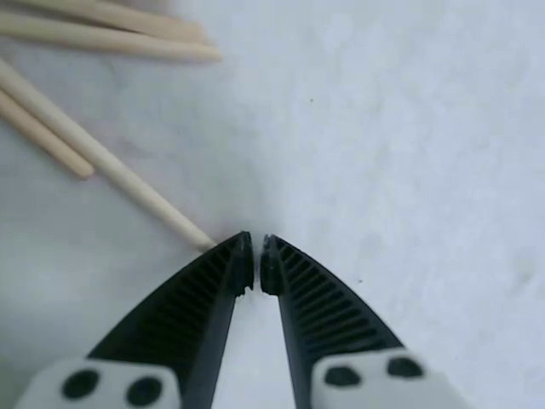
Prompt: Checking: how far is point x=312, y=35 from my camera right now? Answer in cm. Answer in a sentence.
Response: The z-distance from the camera to point x=312, y=35 is 13.8 cm.

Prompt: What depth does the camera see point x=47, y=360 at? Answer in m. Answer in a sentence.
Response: Point x=47, y=360 has a depth from the camera of 0.145 m.

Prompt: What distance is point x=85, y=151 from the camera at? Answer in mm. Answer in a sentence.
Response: From the viewpoint of this photo, point x=85, y=151 is 131 mm away.

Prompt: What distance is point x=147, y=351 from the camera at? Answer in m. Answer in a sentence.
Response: The estimated depth of point x=147, y=351 from the camera is 0.086 m.

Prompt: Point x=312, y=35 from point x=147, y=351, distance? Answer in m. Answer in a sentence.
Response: Point x=147, y=351 lies at a distance from point x=312, y=35 of about 0.114 m.

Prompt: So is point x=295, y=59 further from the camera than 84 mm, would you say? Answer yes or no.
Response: Yes

